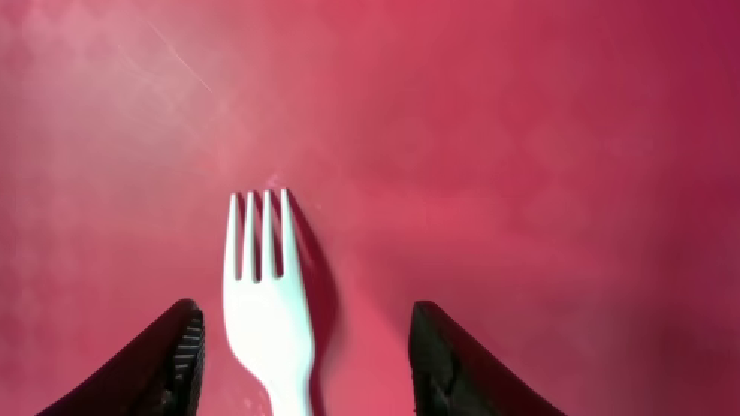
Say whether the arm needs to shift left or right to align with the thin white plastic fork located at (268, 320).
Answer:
left
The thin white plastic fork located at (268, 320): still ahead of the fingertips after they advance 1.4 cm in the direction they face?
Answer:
yes
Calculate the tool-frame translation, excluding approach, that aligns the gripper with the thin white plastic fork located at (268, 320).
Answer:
1.0 cm left / 2.8 cm down
